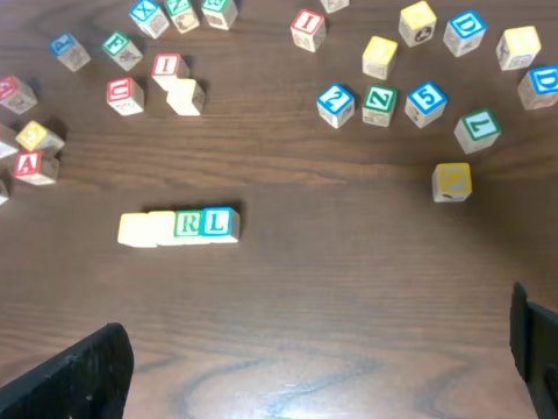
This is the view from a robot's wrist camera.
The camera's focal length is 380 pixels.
Q1. In the wrist camera image, what side-to-side and up-down translation aligns the tool tip with the yellow block located at <419, 19>? Answer in a sentence.
A1. That's 4.7 inches right and 3.5 inches up.

Q2. State the lateral offset of the plain yellow-faced cube located at <136, 234> with respect to the gripper tips. Tell me briefly.
A2. 7.2 inches left, roughly.

Q3. Distance the end effector must still advance to draw even with the plain yellow-faced cube located at <136, 234>? Tell me briefly.
A3. Estimated 10.6 inches.

Q4. Please report the distance between the lens and the yellow block located at <419, 19>. Tell me briefly.
A4. About 16.4 inches from the camera.

